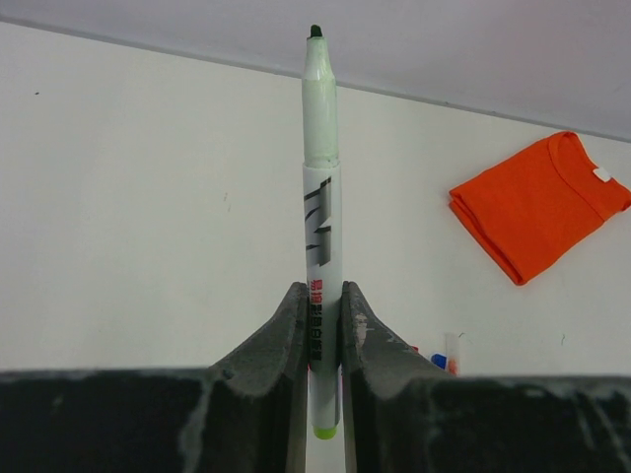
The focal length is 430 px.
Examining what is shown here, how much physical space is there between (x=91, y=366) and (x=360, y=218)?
0.32 m

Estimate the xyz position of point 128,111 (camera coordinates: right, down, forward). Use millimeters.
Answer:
(-230, -154, 532)

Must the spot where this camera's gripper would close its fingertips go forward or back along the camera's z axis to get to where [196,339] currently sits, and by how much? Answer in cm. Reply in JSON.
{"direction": "forward", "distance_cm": 25.2}

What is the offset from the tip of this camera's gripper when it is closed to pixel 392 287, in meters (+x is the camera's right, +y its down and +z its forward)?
(0.084, 0.038, 0.329)

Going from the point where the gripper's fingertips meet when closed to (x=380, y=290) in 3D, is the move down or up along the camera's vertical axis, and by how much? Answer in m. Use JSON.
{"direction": "down", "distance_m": 0.041}

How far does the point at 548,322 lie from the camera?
0.50m

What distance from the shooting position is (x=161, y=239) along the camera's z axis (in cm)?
44.8

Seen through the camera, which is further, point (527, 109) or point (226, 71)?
point (527, 109)

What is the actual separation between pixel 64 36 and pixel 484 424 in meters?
0.71

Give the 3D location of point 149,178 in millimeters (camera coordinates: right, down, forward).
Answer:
(-186, -65, 485)

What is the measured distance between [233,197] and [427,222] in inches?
9.65

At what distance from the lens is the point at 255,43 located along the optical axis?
62.8 cm

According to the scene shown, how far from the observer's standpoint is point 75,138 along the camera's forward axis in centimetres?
49.2

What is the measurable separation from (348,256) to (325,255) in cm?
37.6

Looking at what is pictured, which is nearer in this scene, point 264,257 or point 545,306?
point 264,257

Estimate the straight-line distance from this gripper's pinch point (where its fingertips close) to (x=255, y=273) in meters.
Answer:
0.31

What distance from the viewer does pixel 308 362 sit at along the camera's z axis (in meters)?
0.12

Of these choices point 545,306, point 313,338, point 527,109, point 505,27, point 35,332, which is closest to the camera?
point 313,338

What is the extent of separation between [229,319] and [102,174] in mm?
219

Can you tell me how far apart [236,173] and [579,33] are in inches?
21.55

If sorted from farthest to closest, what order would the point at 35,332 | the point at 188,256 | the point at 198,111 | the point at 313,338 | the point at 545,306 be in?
the point at 198,111 > the point at 545,306 > the point at 188,256 > the point at 35,332 > the point at 313,338

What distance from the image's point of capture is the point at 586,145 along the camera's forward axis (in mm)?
724

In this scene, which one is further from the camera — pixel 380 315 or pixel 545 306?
pixel 545 306

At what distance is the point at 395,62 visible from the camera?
0.66 meters

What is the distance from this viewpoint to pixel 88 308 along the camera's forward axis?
39.5 cm

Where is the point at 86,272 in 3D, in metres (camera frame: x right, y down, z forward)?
(-0.218, 0.034, 0.412)

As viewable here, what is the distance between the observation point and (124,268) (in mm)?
422
